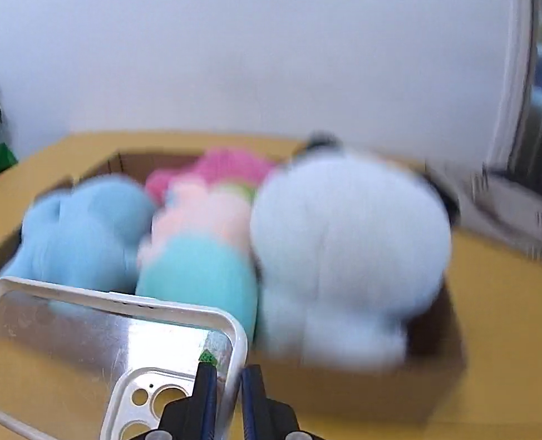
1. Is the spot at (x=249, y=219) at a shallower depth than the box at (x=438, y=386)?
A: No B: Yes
A: No
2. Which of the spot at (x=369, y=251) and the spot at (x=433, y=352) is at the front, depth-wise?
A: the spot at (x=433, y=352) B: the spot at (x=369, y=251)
B: the spot at (x=369, y=251)
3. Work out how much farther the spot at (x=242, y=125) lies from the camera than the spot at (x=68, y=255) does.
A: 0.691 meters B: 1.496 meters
A: 0.691 meters
